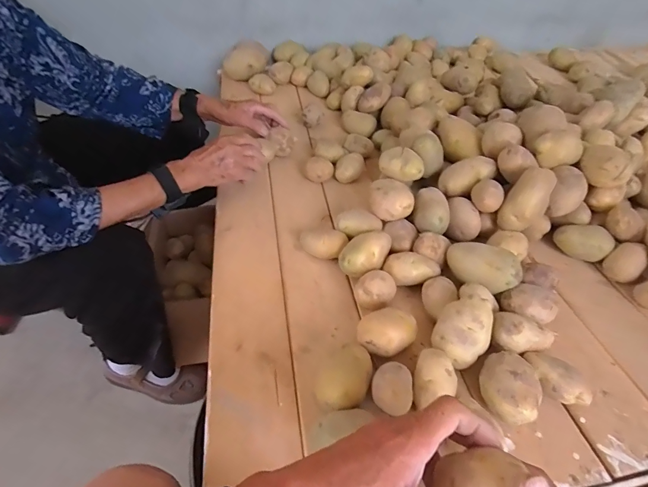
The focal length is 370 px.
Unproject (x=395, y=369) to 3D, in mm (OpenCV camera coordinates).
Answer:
(75, 133, 384)

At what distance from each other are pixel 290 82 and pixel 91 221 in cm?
64.9

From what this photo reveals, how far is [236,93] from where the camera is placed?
98.7 centimetres

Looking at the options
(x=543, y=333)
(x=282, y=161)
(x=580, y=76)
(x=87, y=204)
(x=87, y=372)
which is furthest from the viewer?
(x=580, y=76)

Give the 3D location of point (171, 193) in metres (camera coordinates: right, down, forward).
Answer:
(-0.241, -0.079, 0.579)

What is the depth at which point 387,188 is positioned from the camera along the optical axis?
57.0cm

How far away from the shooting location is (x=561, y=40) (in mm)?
1162

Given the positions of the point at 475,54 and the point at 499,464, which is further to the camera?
the point at 475,54

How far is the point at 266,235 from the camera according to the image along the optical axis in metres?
0.596

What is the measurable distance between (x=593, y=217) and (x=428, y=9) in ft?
2.585

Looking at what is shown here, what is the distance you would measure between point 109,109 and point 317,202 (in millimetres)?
453

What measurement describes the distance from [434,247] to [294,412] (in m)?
0.296

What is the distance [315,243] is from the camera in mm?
546

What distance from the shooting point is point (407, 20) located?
42.00 inches

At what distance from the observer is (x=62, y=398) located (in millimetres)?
827

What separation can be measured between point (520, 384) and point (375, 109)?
62.5cm

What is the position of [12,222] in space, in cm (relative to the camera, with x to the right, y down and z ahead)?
(-38.4, -2.6, 45.0)

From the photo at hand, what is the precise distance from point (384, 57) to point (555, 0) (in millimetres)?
583

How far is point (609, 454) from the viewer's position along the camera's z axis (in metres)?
0.381

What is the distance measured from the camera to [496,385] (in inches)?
15.29

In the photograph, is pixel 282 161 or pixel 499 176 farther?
pixel 282 161

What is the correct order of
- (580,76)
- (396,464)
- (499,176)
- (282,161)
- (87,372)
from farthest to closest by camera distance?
(580,76) > (87,372) > (282,161) > (499,176) > (396,464)
